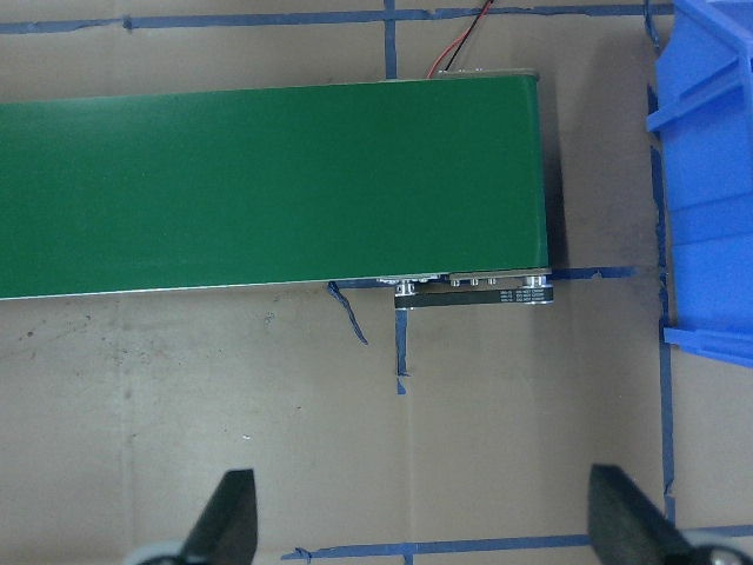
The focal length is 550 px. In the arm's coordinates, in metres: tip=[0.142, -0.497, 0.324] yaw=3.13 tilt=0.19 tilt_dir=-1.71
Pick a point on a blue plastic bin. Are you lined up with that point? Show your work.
Blue plastic bin: at (701, 118)
Where the gripper would land: (386, 374)
Error right in the image ≈ 0.249 m
Error up in the image ≈ 0.198 m
Image right, in the arm's axes = (cos(yaw), sin(yaw)) = (cos(3.13), sin(3.13)) = (-1.000, 0.012)
Image up, in the arm's axes = (-sin(yaw), cos(yaw)) = (-0.012, -1.000)
Move = error right × image right + error up × image up = 0.249 × (-1.000, 0.012) + 0.198 × (-0.012, -1.000) = (-0.251, -0.195) m
Target = tip + move = (0.142, -0.497) + (-0.251, -0.195) = (-0.109, -0.692) m
Distance to move = √((-0.251)² + (-0.195)²) = 0.318 m
Lined up (within 0.02 m)? 0.318 ≥ 0.02, so no
